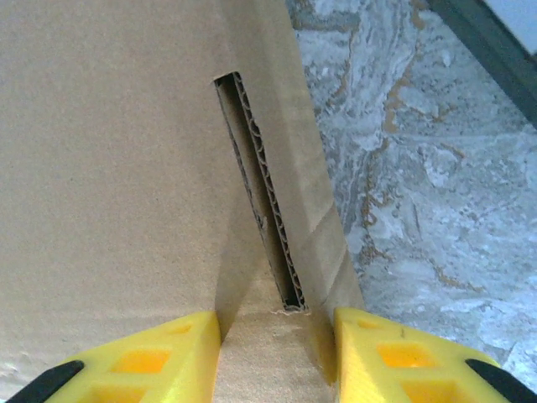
In the left-right direction, the box at column 144, row 109 is displaced from the claw by 3 cm left.
Projected onto the approach axis, the distance from the fingertips to the box at column 144, row 109 comes to 2 cm.
In gripper coordinates, the vertical delta from the gripper's pointing axis to the box at column 144, row 109 is 6 cm up.
